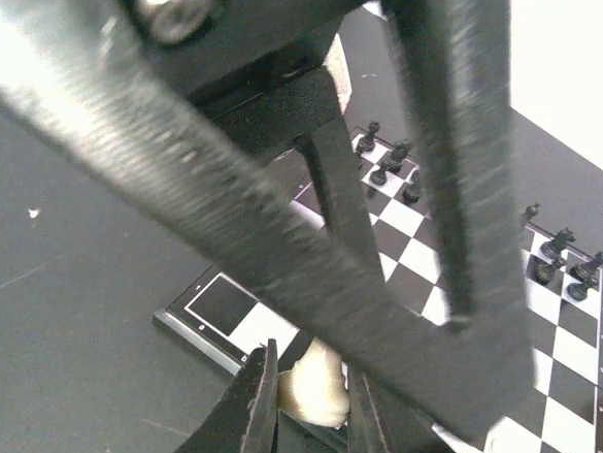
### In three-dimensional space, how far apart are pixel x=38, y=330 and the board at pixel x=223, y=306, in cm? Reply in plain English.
Roughly 10.5 centimeters in a straight line.

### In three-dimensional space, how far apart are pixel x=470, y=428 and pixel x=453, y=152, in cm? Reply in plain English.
Roughly 3.7 centimeters in a straight line.

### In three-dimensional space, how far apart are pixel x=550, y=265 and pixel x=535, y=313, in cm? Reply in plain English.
Roughly 5.0 centimeters in a straight line.

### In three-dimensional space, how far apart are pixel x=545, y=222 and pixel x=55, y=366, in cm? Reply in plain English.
Roughly 43.8 centimeters in a straight line.

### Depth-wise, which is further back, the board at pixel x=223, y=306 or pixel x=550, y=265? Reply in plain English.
Pixel x=550, y=265 is the farther one.

